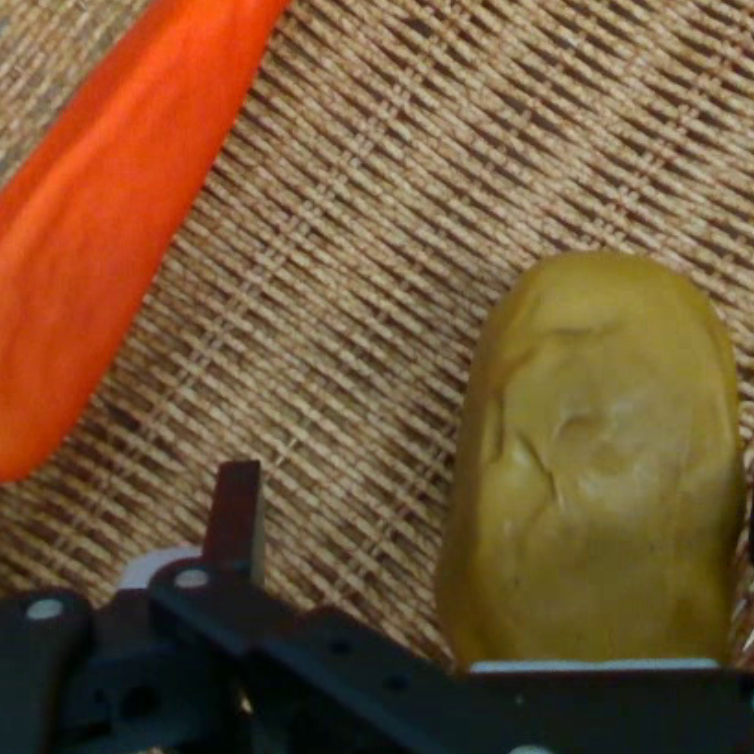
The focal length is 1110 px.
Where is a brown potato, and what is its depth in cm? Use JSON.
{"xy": [600, 456], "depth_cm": 19.1}
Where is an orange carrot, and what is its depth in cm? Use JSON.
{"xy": [87, 219], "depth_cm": 23.1}
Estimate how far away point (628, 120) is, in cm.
26.7
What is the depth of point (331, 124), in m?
0.27
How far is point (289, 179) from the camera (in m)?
0.27
